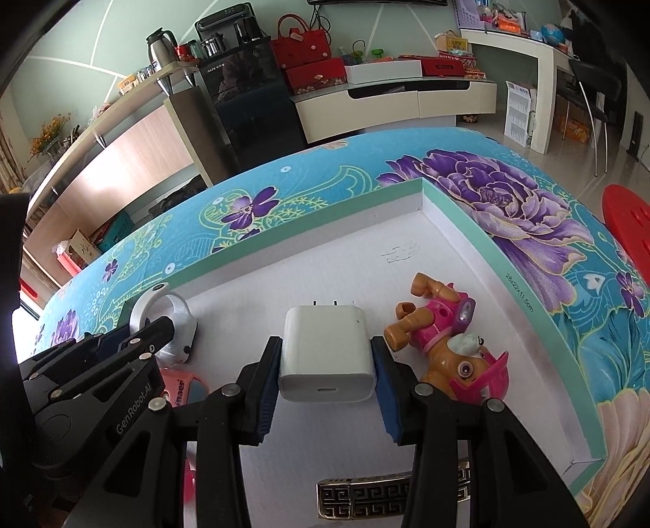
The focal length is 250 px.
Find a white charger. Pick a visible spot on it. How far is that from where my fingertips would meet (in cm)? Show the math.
Where the fingertips would meet: pixel (325, 347), depth ≈ 12.9 cm
White charger: pixel (326, 364), depth ≈ 9.7 cm
Ahead = object depth - fingertip depth = 9.7 - 12.9 = -3.2 cm
Right of the fingertips ≈ 0.0 cm
Down from the fingertips ≈ -0.2 cm
Distance = √(ahead² + right² + down²) = √((-3.2)² + 0.0² + (-0.2)²) = 3.2 cm
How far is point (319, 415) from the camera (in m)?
0.12
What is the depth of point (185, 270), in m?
0.18
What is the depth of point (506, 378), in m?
0.08
